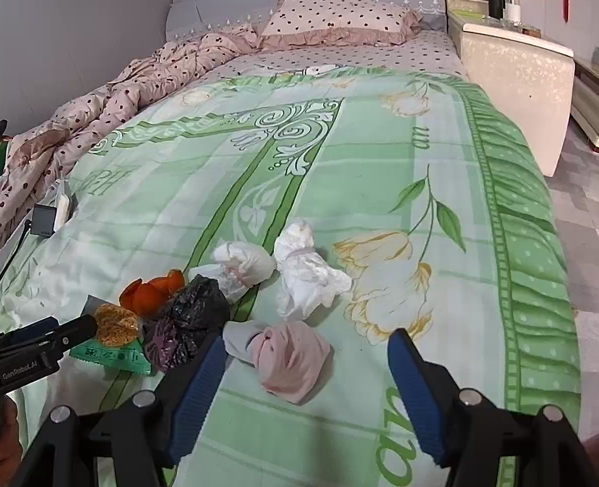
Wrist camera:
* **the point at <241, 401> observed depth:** 0.19 meters
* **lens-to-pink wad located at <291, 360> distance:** 0.18 meters
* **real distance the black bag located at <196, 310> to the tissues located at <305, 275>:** 0.09 meters
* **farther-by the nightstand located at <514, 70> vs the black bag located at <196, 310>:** 0.54 meters
